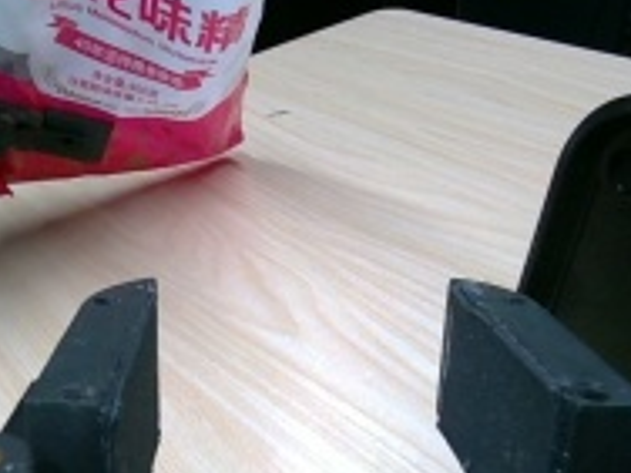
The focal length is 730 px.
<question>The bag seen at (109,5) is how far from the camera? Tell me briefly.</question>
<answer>The camera is 31.7 centimeters from the bag seen at (109,5).</answer>
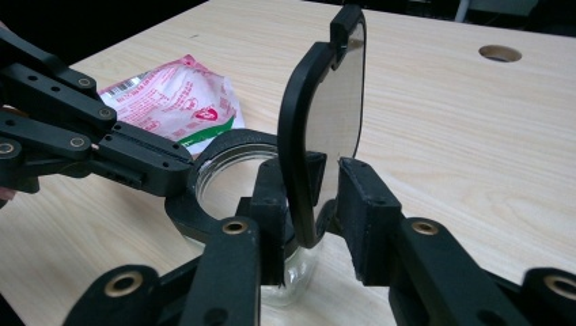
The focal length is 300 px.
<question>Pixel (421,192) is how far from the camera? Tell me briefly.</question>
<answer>The camera is 24.3 centimeters from pixel (421,192).</answer>
